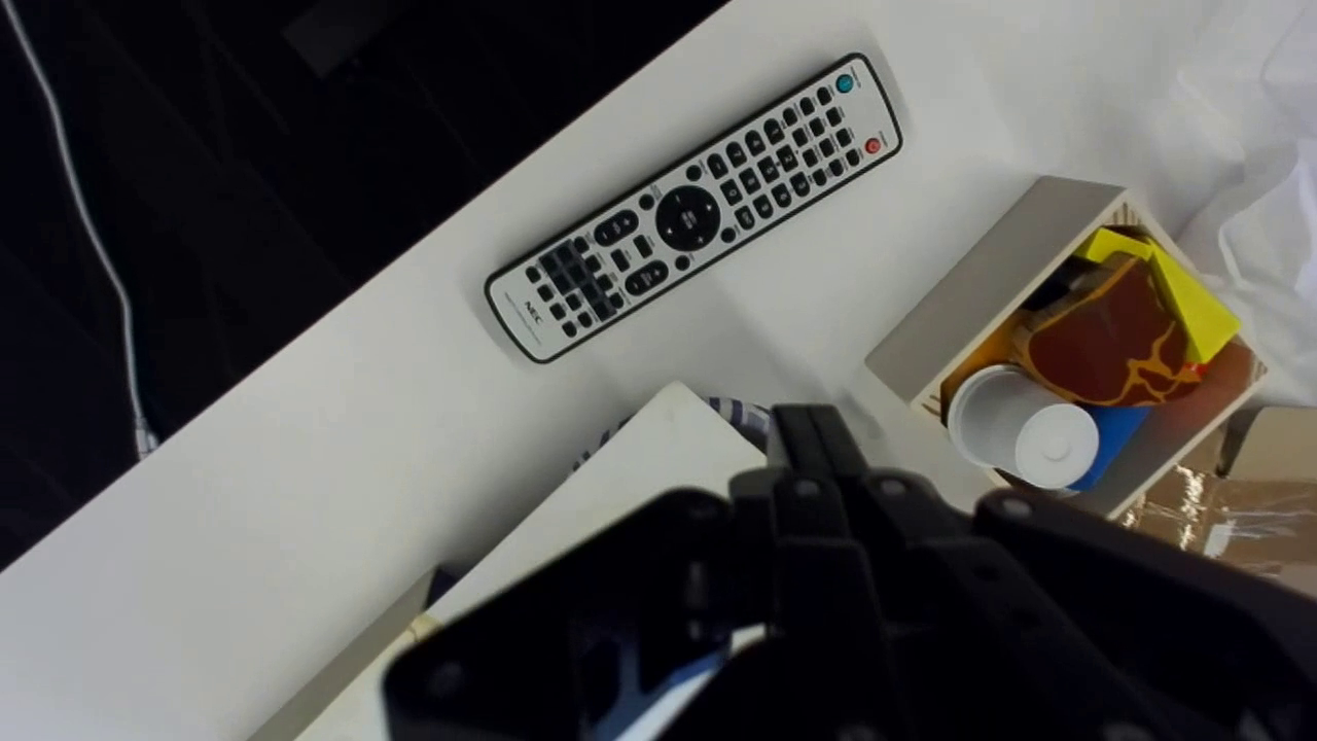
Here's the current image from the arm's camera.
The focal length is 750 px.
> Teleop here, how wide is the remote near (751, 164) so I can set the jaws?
0.047 m.
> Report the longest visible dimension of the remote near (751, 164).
0.207 m.
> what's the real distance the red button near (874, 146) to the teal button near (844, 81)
0.032 m.
